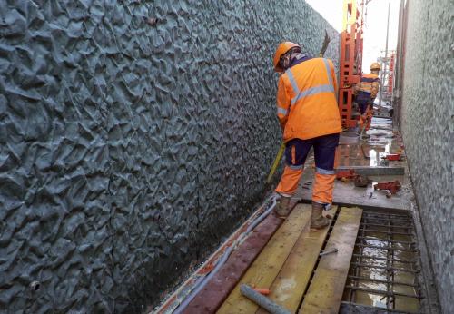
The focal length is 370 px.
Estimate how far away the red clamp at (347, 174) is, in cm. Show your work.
Edge pixels: (336, 175), (356, 174)
True size ≈ 24.6 cm
Apparent size = √((356 - 336)² + (175 - 174)²) = 20 px
Distance from the camera = focal length × true size / apparent size = 370 × 24.6 / 20 = 455.1 cm
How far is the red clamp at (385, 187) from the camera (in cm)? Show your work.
Edge pixels: (374, 188), (401, 186)
True size ≈ 28.3 cm
Apparent size = √((401 - 374)² + (188 - 186)²) = 27 px
Distance from the camera = focal length × true size / apparent size = 370 × 28.3 / 27 = 387.8 cm
